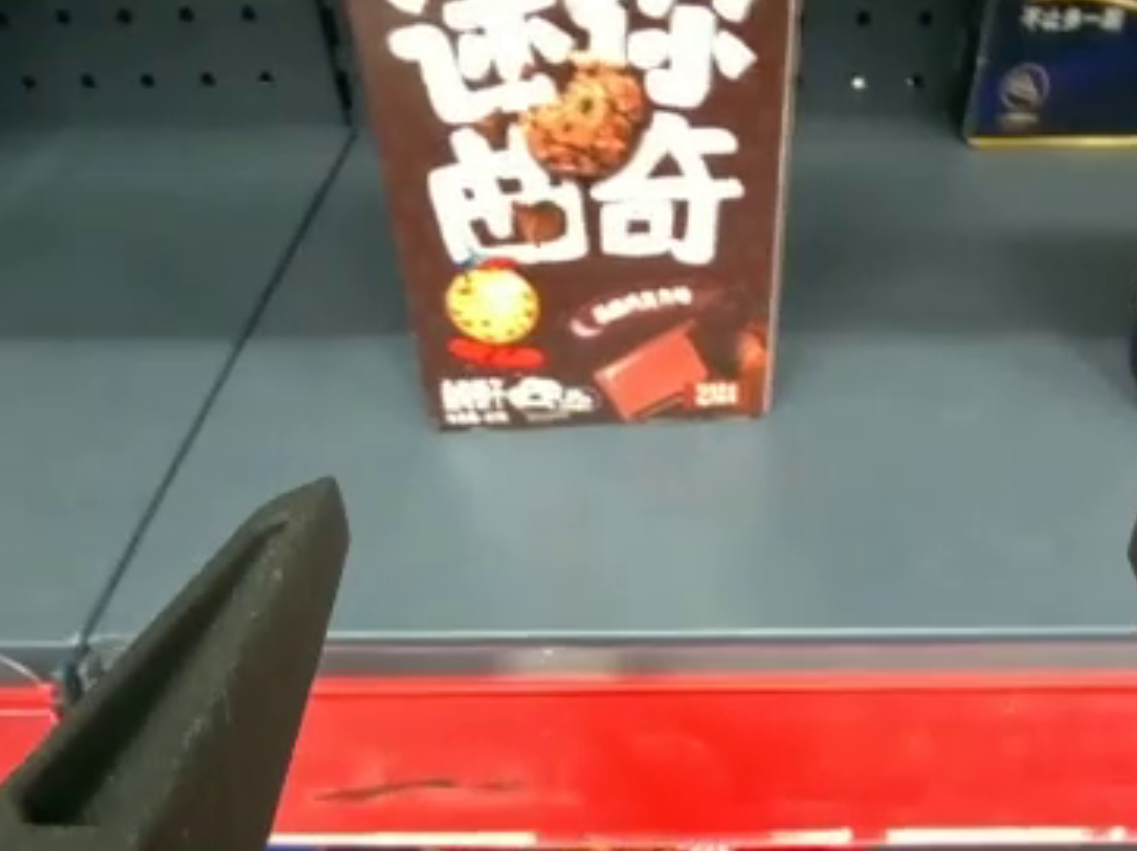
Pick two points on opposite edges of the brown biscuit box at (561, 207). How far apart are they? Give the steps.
Real size ≈ 9.0 cm
Edges: (391, 207), (783, 207)
Size in the image = 783 − 391 = 392 px
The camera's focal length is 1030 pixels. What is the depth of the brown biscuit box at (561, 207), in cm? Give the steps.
Depth = focal length × real size / size in the image = 1030 × 9.0 / 392 = 23.6 cm
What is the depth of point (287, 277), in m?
0.337
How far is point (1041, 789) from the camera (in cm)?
22.7
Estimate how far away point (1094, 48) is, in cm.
38.8
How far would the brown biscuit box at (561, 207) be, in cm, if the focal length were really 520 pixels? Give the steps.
Depth = focal length × real size / size in the image = 520 × 9.0 / 392 = 11.9 cm
